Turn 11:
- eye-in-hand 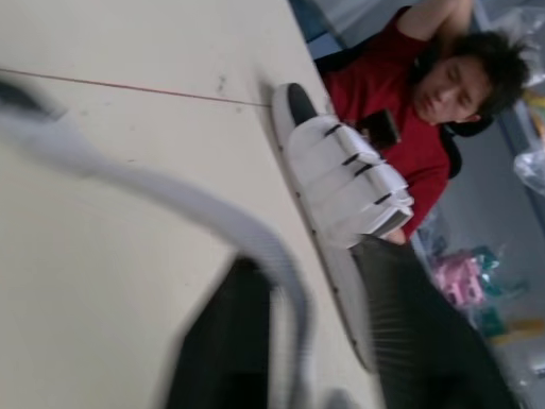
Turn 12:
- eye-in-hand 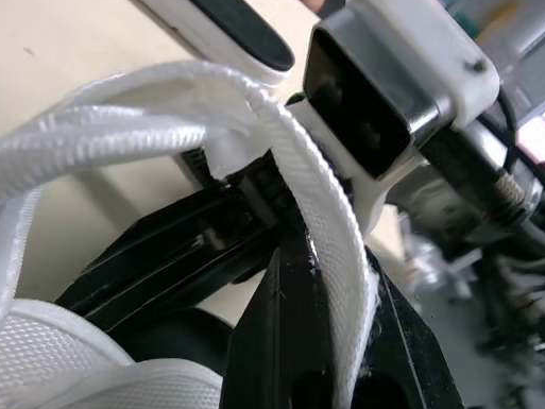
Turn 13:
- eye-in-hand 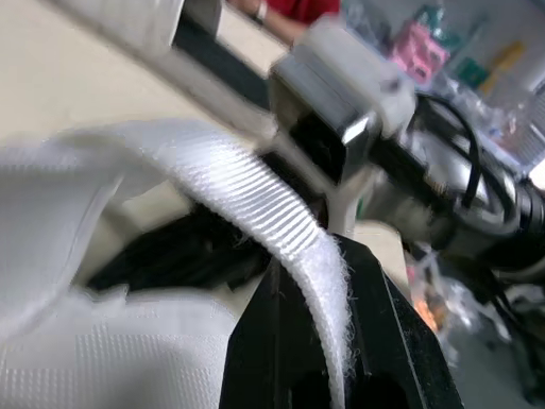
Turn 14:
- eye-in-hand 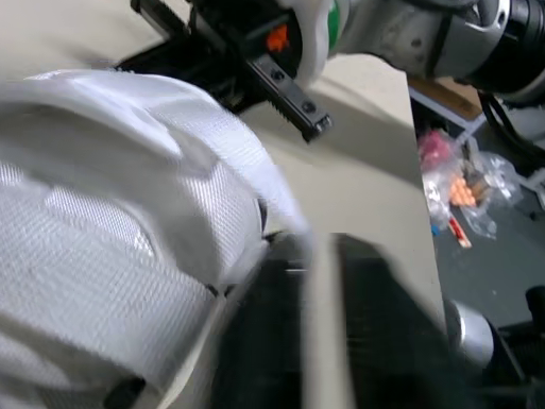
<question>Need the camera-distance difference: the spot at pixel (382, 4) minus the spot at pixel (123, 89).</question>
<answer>13.0 centimetres.</answer>
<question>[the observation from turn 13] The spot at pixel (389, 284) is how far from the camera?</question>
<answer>6.9 centimetres.</answer>
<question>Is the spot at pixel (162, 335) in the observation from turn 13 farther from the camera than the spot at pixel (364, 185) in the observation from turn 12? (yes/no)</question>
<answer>No.</answer>
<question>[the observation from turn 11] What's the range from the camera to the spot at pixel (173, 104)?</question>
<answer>22.3 centimetres.</answer>
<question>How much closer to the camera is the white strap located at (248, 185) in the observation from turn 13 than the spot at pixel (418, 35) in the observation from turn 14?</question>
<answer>16.0 centimetres.</answer>
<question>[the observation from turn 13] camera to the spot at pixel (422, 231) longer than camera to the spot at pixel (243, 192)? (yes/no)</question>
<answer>Yes.</answer>
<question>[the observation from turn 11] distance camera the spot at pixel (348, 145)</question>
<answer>32.5 centimetres.</answer>
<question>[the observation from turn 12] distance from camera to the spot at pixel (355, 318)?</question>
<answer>6.2 centimetres.</answer>
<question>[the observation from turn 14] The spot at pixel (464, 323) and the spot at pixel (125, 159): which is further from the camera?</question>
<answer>The spot at pixel (464, 323).</answer>
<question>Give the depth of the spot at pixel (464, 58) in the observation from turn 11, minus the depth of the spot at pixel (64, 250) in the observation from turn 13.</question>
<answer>88.8 centimetres.</answer>
